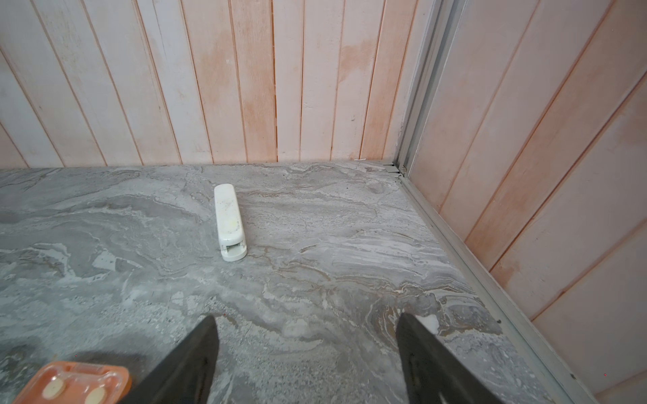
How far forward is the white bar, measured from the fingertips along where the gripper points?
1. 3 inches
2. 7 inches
2

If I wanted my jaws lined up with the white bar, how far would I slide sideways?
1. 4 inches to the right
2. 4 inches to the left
2

